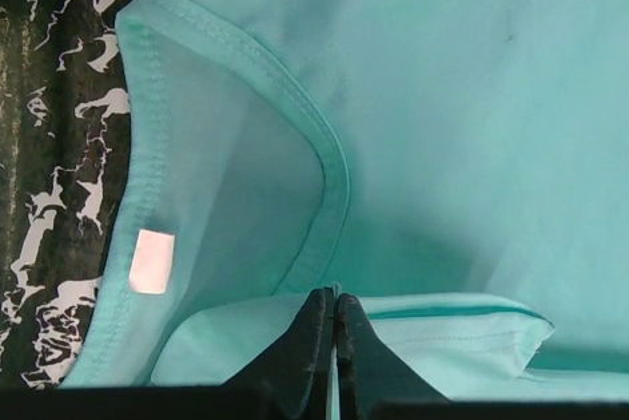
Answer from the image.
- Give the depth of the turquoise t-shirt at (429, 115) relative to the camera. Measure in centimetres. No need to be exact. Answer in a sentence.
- The depth of the turquoise t-shirt at (429, 115) is 24cm.
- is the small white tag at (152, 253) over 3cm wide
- No.
